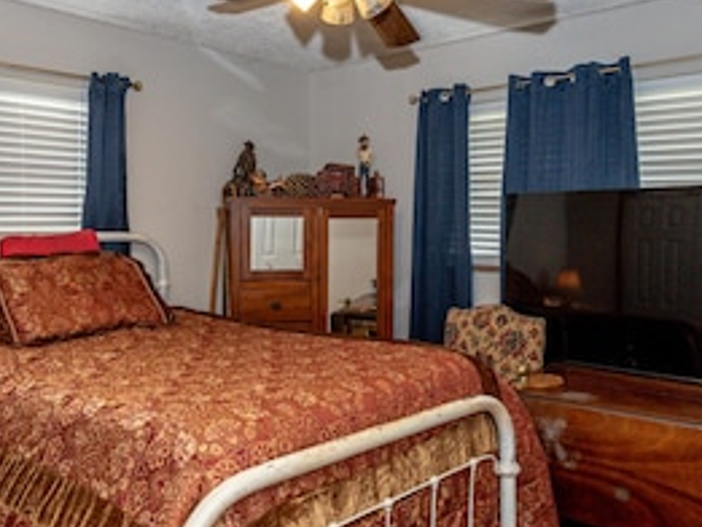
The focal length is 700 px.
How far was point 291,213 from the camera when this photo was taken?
3.88 m

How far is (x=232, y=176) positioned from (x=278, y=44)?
2.70ft

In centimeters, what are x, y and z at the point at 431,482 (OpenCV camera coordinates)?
(21, 61, 206)

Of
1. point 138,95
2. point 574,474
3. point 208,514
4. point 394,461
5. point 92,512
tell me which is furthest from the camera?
point 138,95

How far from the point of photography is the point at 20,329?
2528mm

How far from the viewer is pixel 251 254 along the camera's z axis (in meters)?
3.84

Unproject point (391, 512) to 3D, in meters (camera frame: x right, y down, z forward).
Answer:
(0.09, 0.66, 1.94)

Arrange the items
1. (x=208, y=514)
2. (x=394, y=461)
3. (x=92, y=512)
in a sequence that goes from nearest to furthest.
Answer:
(x=208, y=514) → (x=92, y=512) → (x=394, y=461)

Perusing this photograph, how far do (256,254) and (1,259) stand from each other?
56.3 inches

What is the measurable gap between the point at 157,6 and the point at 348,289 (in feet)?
6.02

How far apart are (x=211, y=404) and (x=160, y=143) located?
7.77ft

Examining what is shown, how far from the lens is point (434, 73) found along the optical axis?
407cm

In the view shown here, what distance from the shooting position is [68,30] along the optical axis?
332 cm

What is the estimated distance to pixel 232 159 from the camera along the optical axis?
4.16m

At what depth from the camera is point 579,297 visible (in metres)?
3.22

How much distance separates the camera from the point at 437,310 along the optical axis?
3.99 m

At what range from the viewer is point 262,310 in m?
3.84

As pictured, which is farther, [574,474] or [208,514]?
[574,474]

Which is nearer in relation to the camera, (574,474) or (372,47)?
(574,474)

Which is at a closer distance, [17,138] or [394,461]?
[394,461]

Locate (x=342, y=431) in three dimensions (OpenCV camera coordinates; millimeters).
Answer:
(-33, 425, 1828)

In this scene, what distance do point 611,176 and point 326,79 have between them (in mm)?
1998

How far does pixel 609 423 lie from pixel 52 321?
2.14 meters
